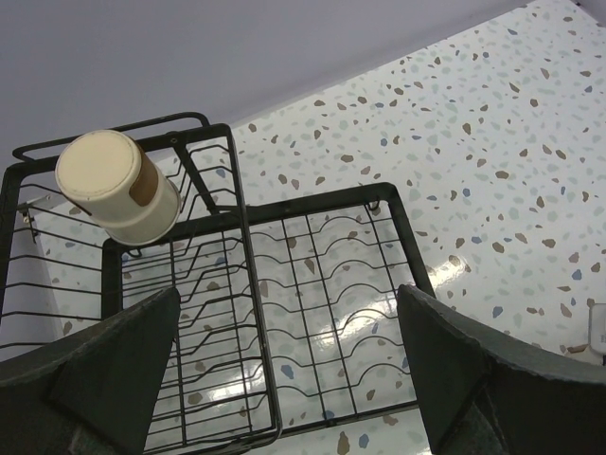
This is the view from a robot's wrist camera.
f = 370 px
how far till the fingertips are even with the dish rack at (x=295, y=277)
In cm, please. 21.7
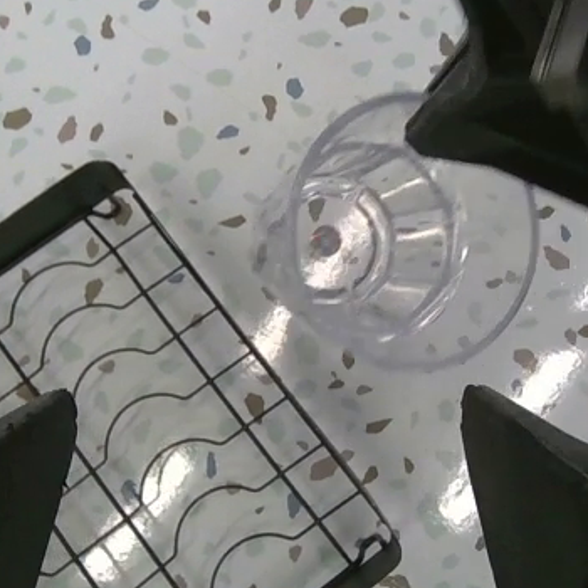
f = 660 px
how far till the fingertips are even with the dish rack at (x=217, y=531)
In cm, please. 7.9
